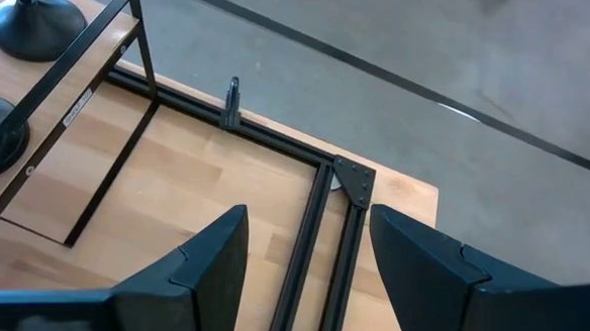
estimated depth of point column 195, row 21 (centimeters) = 161.1
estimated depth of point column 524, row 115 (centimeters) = 196.1
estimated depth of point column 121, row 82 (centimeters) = 41.9
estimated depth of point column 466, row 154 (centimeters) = 171.8
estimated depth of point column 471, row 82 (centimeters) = 196.1
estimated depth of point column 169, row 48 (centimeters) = 150.1
